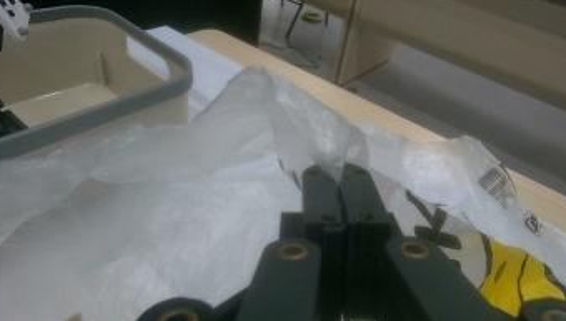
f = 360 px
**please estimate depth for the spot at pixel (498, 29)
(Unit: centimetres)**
around 130.7 cm

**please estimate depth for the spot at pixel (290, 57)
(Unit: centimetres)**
around 206.8 cm

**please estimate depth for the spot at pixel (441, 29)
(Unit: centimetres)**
around 143.7 cm

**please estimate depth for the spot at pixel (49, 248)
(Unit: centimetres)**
around 27.2 cm

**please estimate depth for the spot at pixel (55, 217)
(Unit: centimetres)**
around 29.4 cm

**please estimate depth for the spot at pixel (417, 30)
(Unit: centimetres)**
around 150.6 cm

